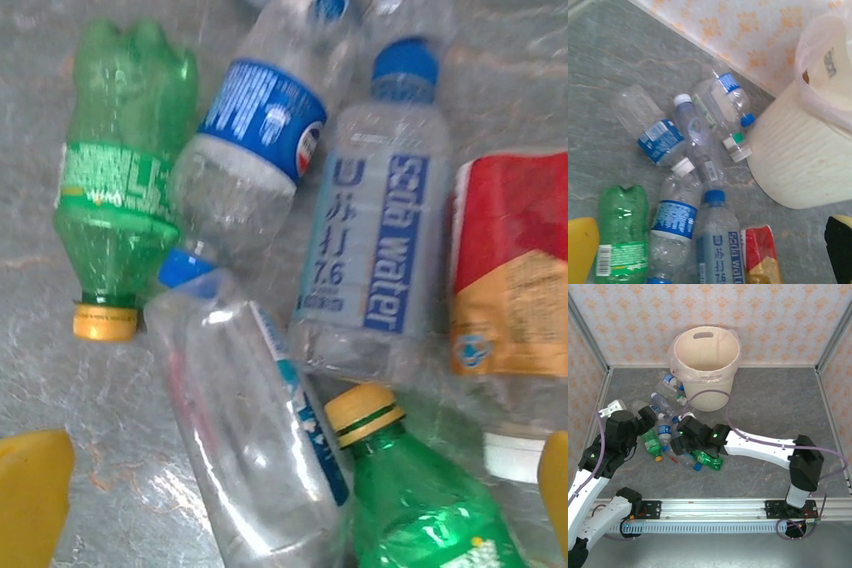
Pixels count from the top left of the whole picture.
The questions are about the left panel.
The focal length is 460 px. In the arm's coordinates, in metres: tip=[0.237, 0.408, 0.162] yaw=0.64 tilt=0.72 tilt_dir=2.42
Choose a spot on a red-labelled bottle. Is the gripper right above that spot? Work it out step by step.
Red-labelled bottle: pixel (526, 272)
Spot straight below the gripper: (351, 426)
Gap right in the picture ≈ 0.069 m
Gap up in the picture ≈ 0.058 m
Picture right, in the arm's axes = (cos(yaw), sin(yaw)) = (cos(0.64), sin(0.64)) = (0.802, 0.597)
Picture up, in the arm's axes = (-sin(yaw), cos(yaw)) = (-0.597, 0.802)
Move = gap right × picture right + gap up × picture up = 0.069 × (0.802, 0.597) + 0.058 × (-0.597, 0.802) = (0.021, 0.088) m
New position = tip + move = (0.237, 0.408) + (0.021, 0.088) = (0.258, 0.496) m
Distance to move = √(0.021² + 0.088²) = 0.090 m
Lined up (within 0.02 m)? 0.090 ≥ 0.02, so no
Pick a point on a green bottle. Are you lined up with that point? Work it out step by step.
Green bottle: pixel (420, 520)
Spot straight below the gripper: (351, 426)
Gap right in the picture ≈ 0.026 m
Gap up in the picture ≈ -0.033 m
Picture right, in the arm's axes = (cos(yaw), sin(yaw)) = (cos(0.64), sin(0.64)) = (0.802, 0.597)
Picture up, in the arm's axes = (-sin(yaw), cos(yaw)) = (-0.597, 0.802)
Move = gap right × picture right + gap up × picture up = 0.026 × (0.802, 0.597) + (-0.033) × (-0.597, 0.802) = (0.041, -0.011) m
New position = tip + move = (0.237, 0.408) + (0.041, -0.011) = (0.278, 0.397) m
Distance to move = √(0.041² + (-0.011)²) = 0.042 m
Lined up (within 0.02 m)? 0.042 ≥ 0.02, so no
